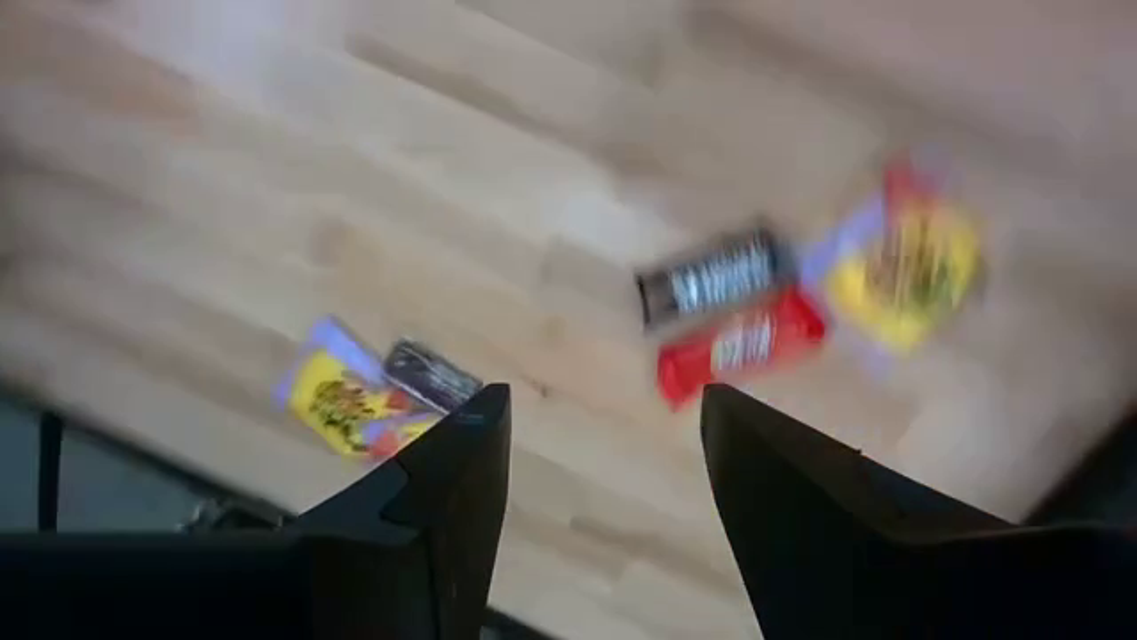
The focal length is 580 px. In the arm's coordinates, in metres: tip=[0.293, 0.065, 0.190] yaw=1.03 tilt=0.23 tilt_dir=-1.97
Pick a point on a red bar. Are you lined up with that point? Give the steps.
Red bar: pixel (741, 347)
Going straight down, the gripper lands at: (677, 205)
Offset right in the image ≈ 0.039 m
Offset up in the image ≈ -0.071 m
Image right, in the arm's axes = (cos(yaw), sin(yaw)) = (cos(1.03), sin(1.03)) = (0.515, 0.857)
Image up, in the arm's axes = (-sin(yaw), cos(yaw)) = (-0.857, 0.515)
Move = offset right × image right + offset up × image up = 0.039 × (0.515, 0.857) + (-0.071) × (-0.857, 0.515) = (0.081, -0.003) m
Goal = tip + move = (0.293, 0.065) + (0.081, -0.003) = (0.374, 0.062) m
Length of the move = √(0.081² + (-0.003)²) = 0.081 m
Lined up (within 0.02 m)? 0.081 ≥ 0.02, so no
